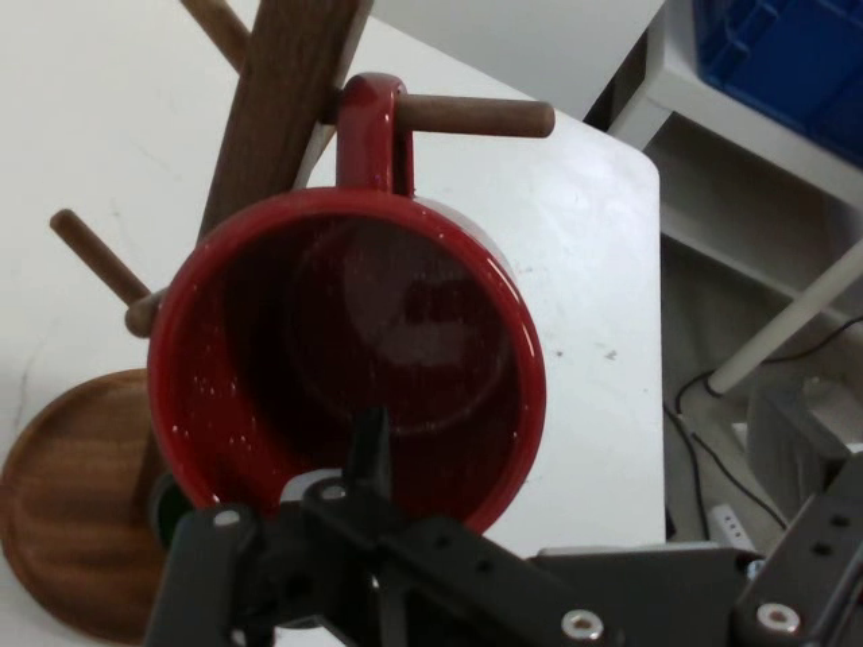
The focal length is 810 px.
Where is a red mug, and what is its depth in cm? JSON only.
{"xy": [337, 302], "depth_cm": 24.6}
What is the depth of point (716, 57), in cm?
122.1
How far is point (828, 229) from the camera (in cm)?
169.0
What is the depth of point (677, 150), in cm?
162.5
